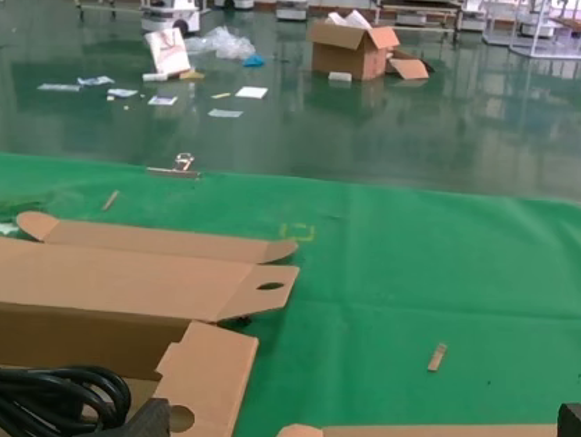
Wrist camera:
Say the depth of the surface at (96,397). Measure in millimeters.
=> 333 millimeters.
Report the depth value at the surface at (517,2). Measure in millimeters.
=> 5303 millimeters.
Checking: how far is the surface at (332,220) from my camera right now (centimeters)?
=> 66.1 centimeters.
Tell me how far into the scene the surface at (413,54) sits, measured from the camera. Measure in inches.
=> 195.6 inches.
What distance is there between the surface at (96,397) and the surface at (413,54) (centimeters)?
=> 507.6 centimeters.
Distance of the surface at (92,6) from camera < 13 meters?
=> Yes.
